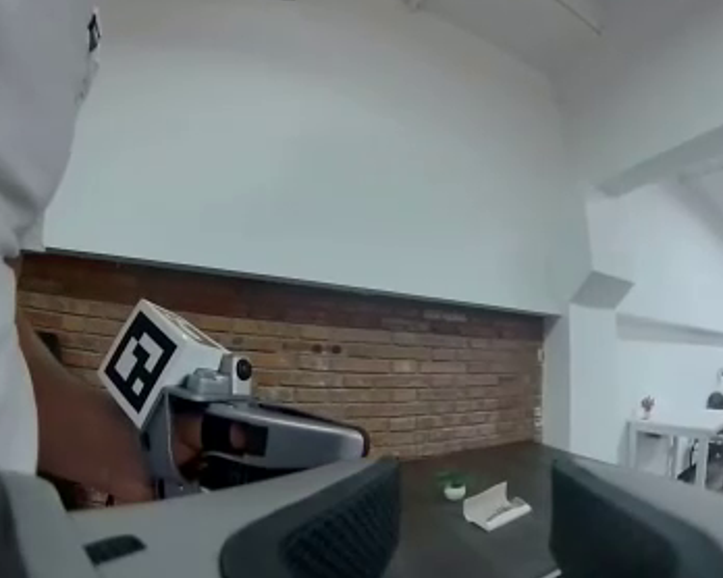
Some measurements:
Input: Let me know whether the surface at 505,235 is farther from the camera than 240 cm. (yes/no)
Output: no
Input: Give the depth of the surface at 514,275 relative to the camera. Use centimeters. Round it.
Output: About 129 cm from the camera.
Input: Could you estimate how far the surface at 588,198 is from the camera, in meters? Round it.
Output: I'd estimate 1.24 m.
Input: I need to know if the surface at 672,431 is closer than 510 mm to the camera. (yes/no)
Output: no
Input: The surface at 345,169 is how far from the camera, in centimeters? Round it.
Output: Depth: 121 cm.
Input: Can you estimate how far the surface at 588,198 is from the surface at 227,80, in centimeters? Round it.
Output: About 170 cm.
